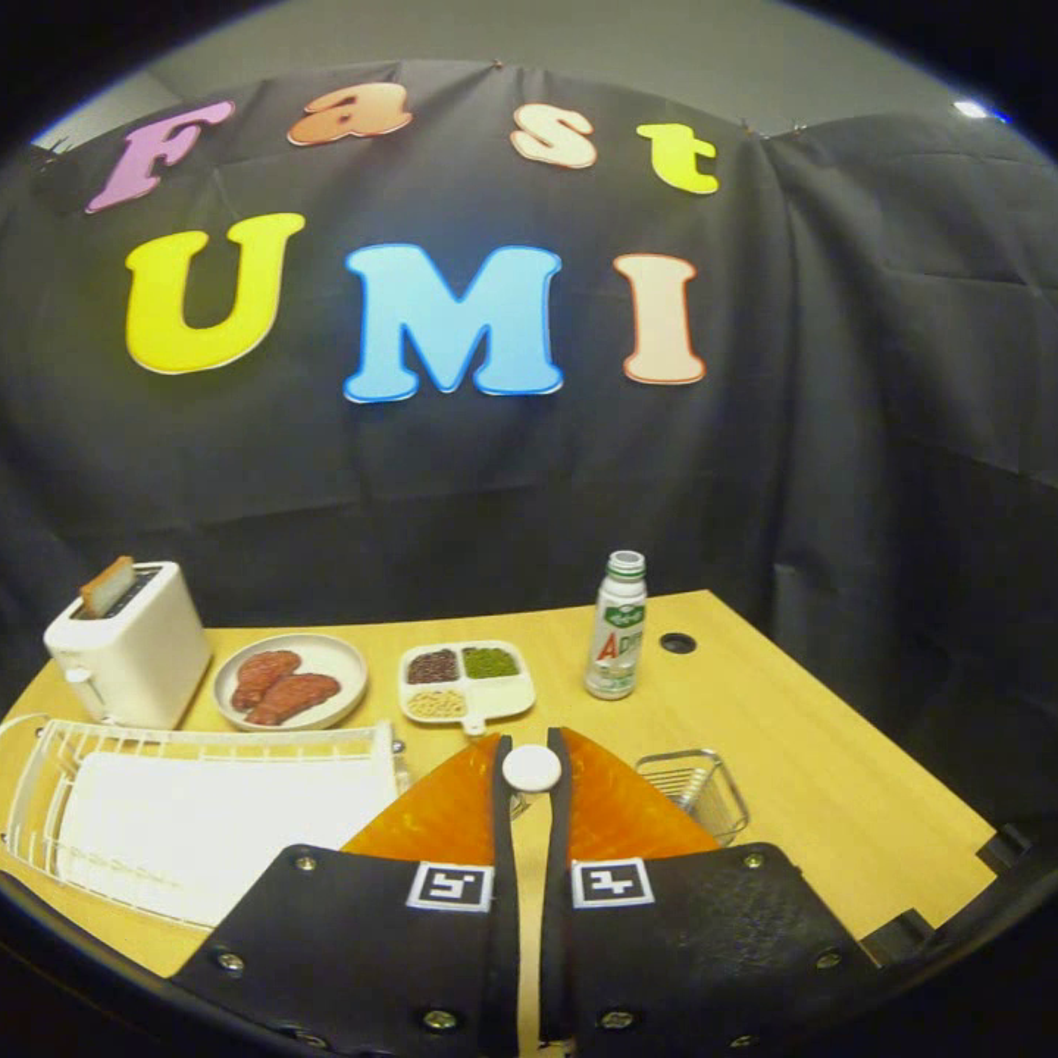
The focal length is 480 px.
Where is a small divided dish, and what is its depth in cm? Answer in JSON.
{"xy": [501, 695], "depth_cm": 52.1}
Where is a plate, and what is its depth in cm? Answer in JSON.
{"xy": [331, 659], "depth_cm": 56.7}
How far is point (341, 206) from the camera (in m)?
0.548
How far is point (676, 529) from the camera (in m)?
0.951
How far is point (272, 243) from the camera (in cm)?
52.4
